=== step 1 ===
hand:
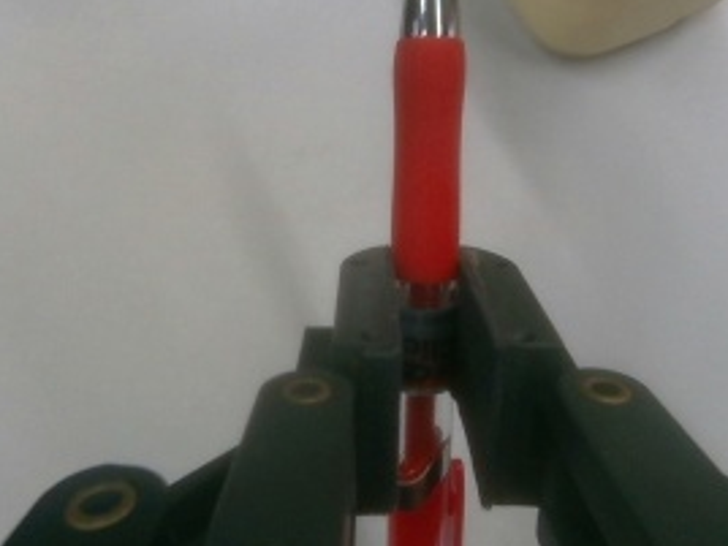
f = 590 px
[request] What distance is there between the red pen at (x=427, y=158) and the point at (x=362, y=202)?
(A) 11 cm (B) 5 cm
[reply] (A)
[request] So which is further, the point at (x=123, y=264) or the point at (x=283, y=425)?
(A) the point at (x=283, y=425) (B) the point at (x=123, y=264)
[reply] (B)
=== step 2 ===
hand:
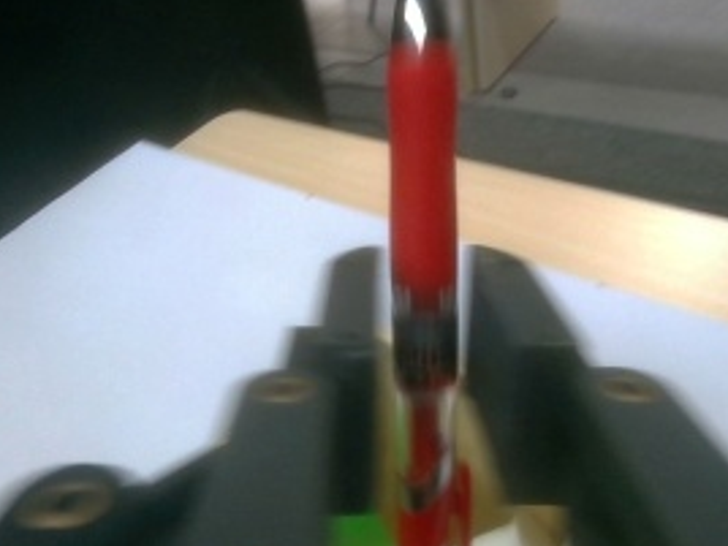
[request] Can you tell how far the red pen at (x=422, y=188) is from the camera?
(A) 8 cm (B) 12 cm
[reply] (A)
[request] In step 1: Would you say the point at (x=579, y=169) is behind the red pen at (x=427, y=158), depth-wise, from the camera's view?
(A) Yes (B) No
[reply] (A)
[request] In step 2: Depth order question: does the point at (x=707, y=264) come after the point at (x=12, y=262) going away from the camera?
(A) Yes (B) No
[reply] (B)
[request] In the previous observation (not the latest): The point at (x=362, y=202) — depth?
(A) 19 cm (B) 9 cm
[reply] (A)
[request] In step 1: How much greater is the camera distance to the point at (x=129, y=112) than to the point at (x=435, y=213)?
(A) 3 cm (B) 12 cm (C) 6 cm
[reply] (B)
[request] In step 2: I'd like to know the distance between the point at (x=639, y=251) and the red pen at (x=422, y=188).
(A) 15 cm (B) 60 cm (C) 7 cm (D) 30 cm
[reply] (D)
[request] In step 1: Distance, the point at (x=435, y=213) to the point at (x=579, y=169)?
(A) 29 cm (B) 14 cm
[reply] (B)
